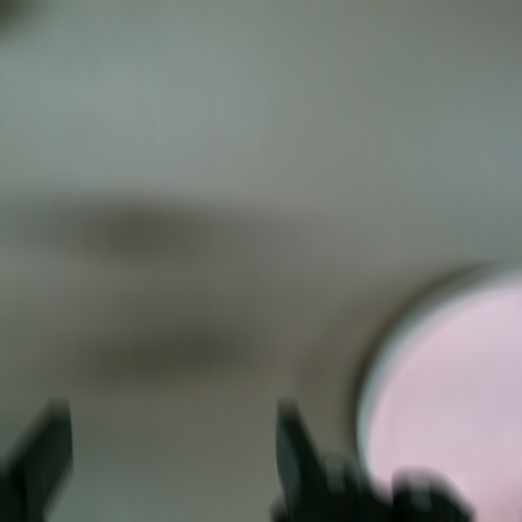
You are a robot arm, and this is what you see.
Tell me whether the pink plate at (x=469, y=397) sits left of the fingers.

no

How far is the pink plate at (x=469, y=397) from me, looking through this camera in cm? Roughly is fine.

roughly 31 cm

